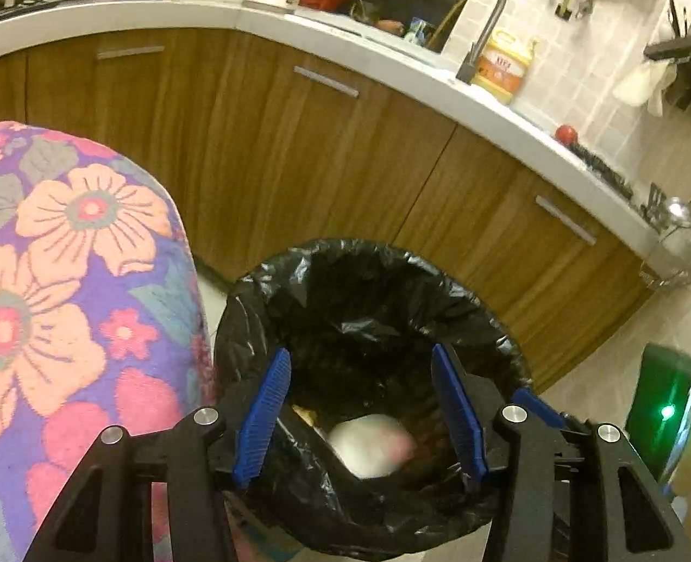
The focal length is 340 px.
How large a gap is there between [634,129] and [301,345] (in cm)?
99.8

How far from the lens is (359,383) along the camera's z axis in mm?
380

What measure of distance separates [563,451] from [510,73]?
1.032m

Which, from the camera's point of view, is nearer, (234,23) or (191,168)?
(234,23)

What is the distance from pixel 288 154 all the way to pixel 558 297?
62.1 centimetres

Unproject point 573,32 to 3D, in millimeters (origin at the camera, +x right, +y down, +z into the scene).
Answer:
(692, -760, 623)

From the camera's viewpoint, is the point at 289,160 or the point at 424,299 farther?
the point at 289,160

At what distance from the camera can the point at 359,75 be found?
0.504m

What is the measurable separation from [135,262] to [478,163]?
1.706ft

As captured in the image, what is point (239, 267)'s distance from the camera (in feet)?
2.994

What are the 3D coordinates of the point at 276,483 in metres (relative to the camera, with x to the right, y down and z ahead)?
(-0.036, 0.104, 0.146)

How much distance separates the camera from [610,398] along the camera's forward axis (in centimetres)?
45.2

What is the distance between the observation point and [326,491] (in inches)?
5.57

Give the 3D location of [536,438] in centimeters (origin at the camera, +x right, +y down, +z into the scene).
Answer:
(4.4, 3.8, 6.2)

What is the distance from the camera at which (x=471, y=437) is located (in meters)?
0.070

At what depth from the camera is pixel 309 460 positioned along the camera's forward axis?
14.3 cm

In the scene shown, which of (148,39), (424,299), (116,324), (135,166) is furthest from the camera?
(148,39)

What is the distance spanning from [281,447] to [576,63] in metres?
1.178

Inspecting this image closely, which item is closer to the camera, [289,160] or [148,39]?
[148,39]

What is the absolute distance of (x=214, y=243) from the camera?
2.991 ft

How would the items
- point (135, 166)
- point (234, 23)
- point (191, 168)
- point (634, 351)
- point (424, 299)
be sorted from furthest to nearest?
point (191, 168) → point (234, 23) → point (634, 351) → point (424, 299) → point (135, 166)

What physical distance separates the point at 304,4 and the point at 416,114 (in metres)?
0.859

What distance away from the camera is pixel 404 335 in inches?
14.15
